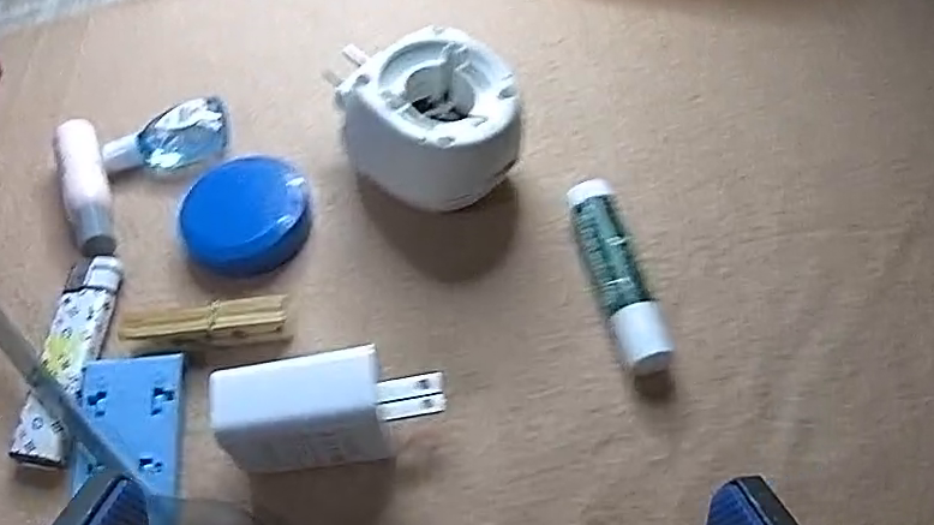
Reading the picture as a north-up map, is the wooden clothespin further north than the blue lid?
Answer: No.
If someone who confuses left with right were asked to point at the object on the right here, which would they point at, the white round plug adapter or the blue plastic bracket?
Answer: The blue plastic bracket.
If y counts upward from the bottom of the image, does min(y of the blue plastic bracket, y of the green-and-white tube) equal the y of the blue plastic bracket?
Answer: Yes.
If a loop walks image rows from top to bottom, which of the blue plastic bracket or the small pink bottle seen at (85, 179) does it hit last?
Answer: The blue plastic bracket.
Suppose a robot must pull the blue plastic bracket, not push it, so it lines up with the image centre. Which side of the blue plastic bracket should the gripper hold, left or right?
Answer: Right.
From the camera's view, which side of the blue lid faces away from the lighter, right or left, so a sideways reach there won't hit the lighter?
Answer: Right.
